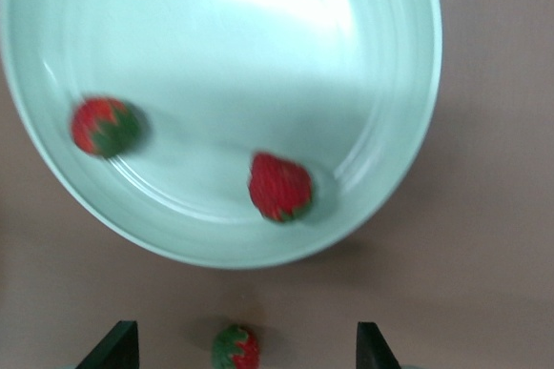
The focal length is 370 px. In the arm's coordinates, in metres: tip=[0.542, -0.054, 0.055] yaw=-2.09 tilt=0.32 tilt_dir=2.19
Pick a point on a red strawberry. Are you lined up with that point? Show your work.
Red strawberry: pixel (280, 185)
Going straight down, the gripper lands at: (268, 256)
Error right in the image ≈ 0.012 m
Error up in the image ≈ 0.056 m
Image right, in the arm's axes = (cos(yaw), sin(yaw)) = (cos(-2.09), sin(-2.09)) = (-0.496, -0.868)
Image up, in the arm's axes = (-sin(yaw), cos(yaw)) = (0.868, -0.496)
Move = error right × image right + error up × image up = 0.012 × (-0.496, -0.868) + 0.056 × (0.868, -0.496) = (0.043, -0.038) m
New position = tip + move = (0.542, -0.054) + (0.043, -0.038) = (0.585, -0.092) m
Length of the move = √(0.043² + (-0.038)²) = 0.057 m
Lined up (within 0.02 m)? 0.057 ≥ 0.02, so no
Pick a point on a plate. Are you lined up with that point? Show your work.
Plate: pixel (303, 59)
Going straight down, the gripper lands at: (268, 256)
Error right in the image ≈ 0.021 m
Error up in the image ≈ 0.111 m
Image right, in the arm's axes = (cos(yaw), sin(yaw)) = (cos(-2.09), sin(-2.09)) = (-0.496, -0.868)
Image up, in the arm's axes = (-sin(yaw), cos(yaw)) = (0.868, -0.496)
Move = error right × image right + error up × image up = 0.021 × (-0.496, -0.868) + 0.111 × (0.868, -0.496) = (0.086, -0.073) m
New position = tip + move = (0.542, -0.054) + (0.086, -0.073) = (0.628, -0.127) m
Length of the move = √(0.086² + (-0.073)²) = 0.113 m
Lined up (within 0.02 m)? 0.113 ≥ 0.02, so no
